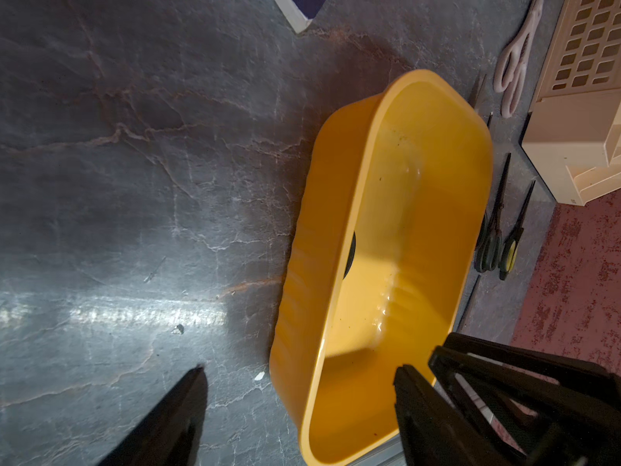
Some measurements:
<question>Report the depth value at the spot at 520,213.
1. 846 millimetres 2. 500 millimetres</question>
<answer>2</answer>
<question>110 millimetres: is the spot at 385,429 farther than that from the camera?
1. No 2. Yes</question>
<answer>2</answer>
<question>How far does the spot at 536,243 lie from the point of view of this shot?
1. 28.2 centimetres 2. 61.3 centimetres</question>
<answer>2</answer>
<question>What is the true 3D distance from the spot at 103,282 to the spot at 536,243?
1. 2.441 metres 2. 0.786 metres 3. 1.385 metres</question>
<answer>2</answer>
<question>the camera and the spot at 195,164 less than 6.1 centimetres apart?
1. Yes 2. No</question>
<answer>2</answer>
